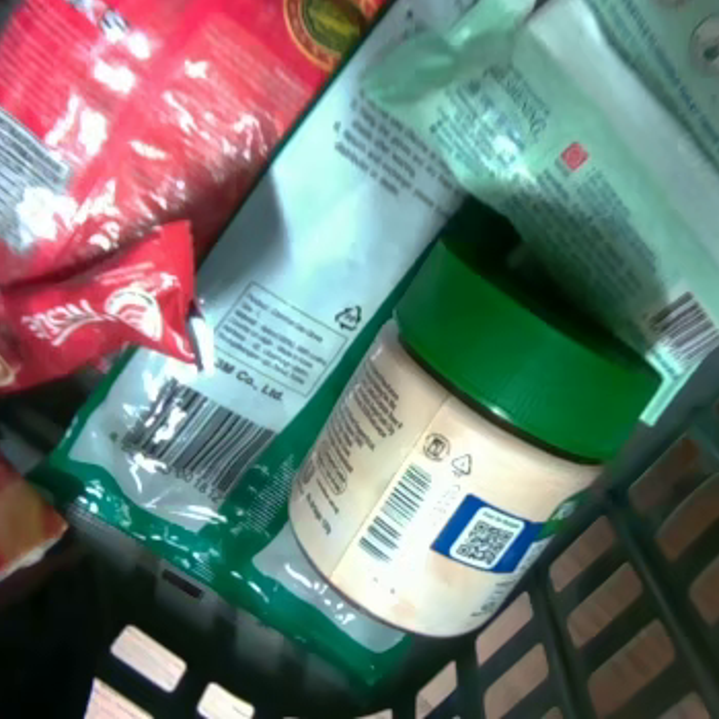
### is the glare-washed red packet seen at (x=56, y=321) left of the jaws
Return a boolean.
True

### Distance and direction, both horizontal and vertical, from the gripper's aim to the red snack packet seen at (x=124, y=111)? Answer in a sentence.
Move the gripper 7.4 centimetres to the left and 5.3 centimetres up.

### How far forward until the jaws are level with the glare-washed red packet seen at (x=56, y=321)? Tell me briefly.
Close to 8.5 centimetres.

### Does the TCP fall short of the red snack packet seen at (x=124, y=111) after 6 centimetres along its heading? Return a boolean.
True

